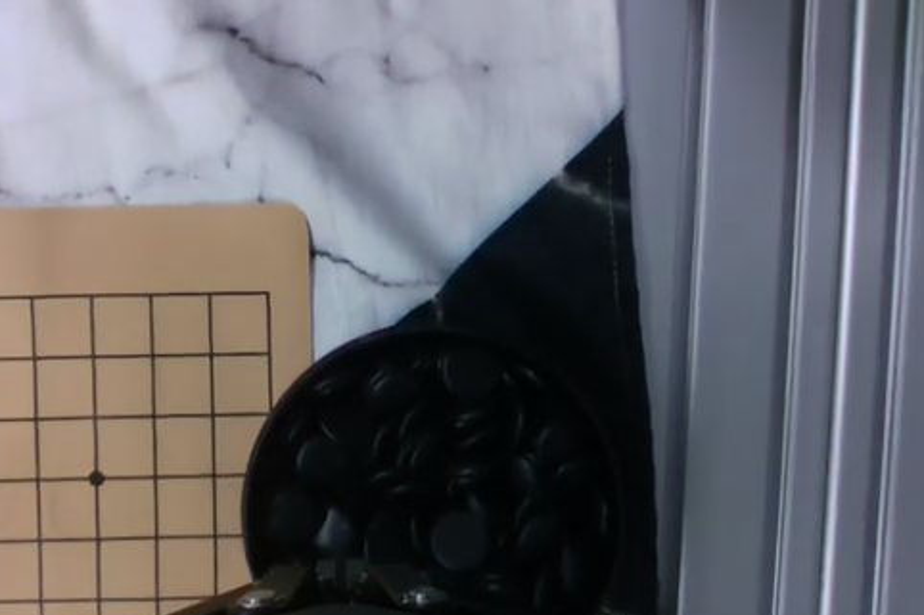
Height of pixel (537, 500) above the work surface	4cm
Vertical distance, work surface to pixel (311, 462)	4cm
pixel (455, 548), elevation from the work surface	4cm
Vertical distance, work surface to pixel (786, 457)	0cm
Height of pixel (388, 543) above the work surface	4cm
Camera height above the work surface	33cm
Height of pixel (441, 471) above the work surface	4cm
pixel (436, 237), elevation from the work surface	0cm
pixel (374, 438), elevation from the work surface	4cm
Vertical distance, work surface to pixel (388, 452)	4cm
